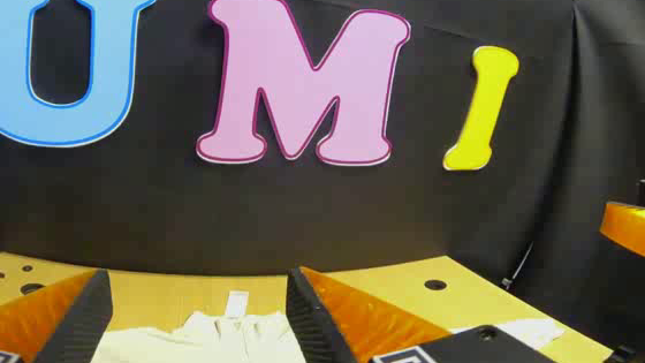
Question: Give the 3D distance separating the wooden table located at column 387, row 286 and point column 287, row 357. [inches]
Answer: Approximately 13.4 inches.

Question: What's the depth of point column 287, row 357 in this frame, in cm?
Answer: Roughly 52.1 centimetres from the viewpoint.

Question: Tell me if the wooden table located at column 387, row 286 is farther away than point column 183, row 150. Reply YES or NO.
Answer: YES

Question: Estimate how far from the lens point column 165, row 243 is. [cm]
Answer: 66.5 centimetres from the camera.

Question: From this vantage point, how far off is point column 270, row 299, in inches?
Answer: Close to 27.6 inches.

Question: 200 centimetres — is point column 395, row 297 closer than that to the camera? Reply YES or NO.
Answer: YES

